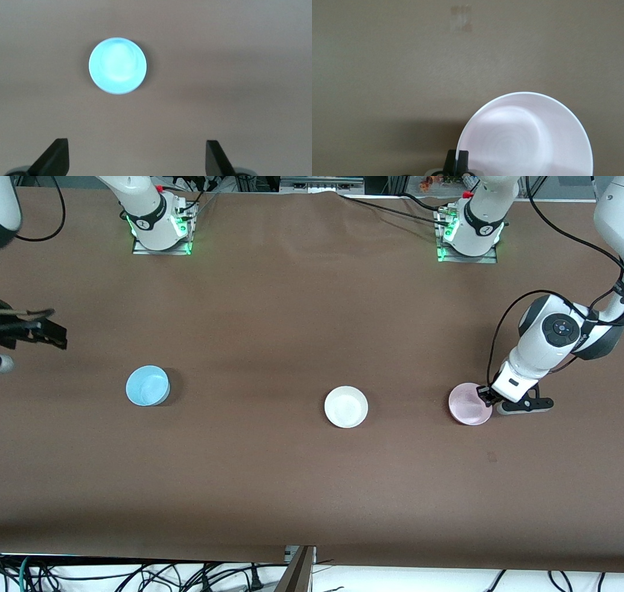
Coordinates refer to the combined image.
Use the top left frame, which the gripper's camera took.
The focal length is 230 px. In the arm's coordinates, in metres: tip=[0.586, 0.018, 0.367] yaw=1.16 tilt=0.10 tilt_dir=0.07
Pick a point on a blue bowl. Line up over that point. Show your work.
Blue bowl: pixel (117, 66)
Spot straight below the gripper: (140, 55)
Gap right in the picture ≈ -0.051 m
Gap up in the picture ≈ -0.028 m
Picture right, in the arm's axes = (cos(yaw), sin(yaw)) = (cos(1.16), sin(1.16)) = (0.399, 0.917)
Picture up, in the arm's axes = (-sin(yaw), cos(yaw)) = (-0.917, 0.399)
Move = gap right · picture right + gap up · picture up = -0.051 · (0.399, 0.917) + (-0.028) · (-0.917, 0.399) = (0.005, -0.058) m
Target = tip + move = (0.586, 0.018) + (0.005, -0.058) = (0.591, -0.040) m
Length of the move = √(0.005² + (-0.058)²) = 0.058 m
Lined up before the move (within 0.02 m)? 0.058 ≥ 0.02, so no
